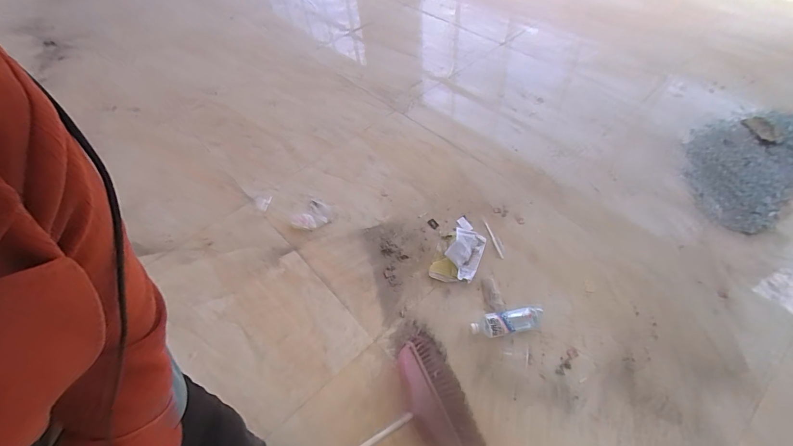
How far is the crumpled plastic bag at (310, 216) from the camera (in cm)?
136.2
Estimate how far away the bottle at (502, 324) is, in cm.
104.7
